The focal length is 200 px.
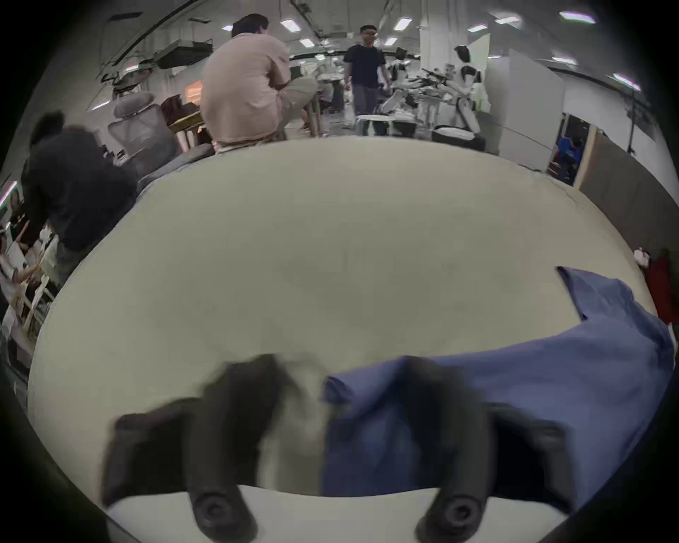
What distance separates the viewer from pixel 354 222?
0.648 ft

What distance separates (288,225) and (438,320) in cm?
16.4

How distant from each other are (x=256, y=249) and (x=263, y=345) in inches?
3.76

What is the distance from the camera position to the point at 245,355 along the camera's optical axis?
0.112 metres

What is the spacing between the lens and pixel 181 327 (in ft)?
0.404

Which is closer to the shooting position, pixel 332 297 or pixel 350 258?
pixel 332 297

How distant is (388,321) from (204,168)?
2.042ft

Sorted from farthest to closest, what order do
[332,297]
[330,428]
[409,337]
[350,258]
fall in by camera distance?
[350,258] → [332,297] → [409,337] → [330,428]

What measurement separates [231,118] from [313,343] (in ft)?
3.309

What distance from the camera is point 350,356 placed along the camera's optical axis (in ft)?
0.364

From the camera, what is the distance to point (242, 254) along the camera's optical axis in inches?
6.90

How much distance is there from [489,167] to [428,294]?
470 mm

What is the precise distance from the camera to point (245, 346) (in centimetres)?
11.5

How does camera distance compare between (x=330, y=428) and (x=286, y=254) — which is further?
(x=286, y=254)

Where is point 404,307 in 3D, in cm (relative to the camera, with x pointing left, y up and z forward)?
(-4.3, -2.4, 13.1)

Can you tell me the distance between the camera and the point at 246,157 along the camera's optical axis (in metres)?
0.436

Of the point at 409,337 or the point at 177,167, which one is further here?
the point at 177,167

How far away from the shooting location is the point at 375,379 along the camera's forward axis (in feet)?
0.298

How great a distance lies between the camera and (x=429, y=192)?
244 millimetres

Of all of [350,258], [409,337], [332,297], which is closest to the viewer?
[409,337]

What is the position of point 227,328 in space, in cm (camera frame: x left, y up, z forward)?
(7.9, -4.0, 12.4)

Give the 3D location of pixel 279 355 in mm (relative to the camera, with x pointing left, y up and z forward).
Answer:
(37, -50, 112)

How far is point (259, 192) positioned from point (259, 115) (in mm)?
751
